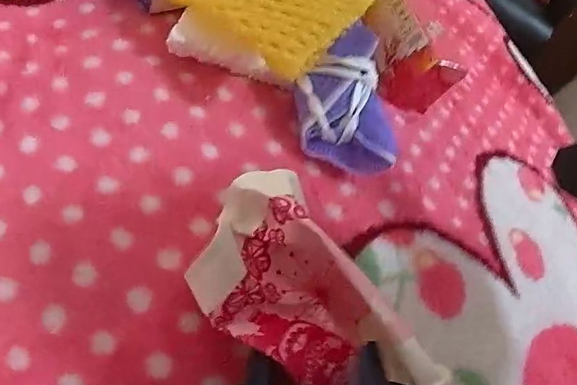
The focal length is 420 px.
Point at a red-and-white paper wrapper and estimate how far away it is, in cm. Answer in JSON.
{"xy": [273, 282], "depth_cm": 11.7}
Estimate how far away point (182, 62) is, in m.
0.168
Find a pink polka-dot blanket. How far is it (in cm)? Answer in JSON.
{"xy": [3, 177], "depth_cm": 11.4}
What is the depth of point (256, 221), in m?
0.116
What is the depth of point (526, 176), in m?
0.258
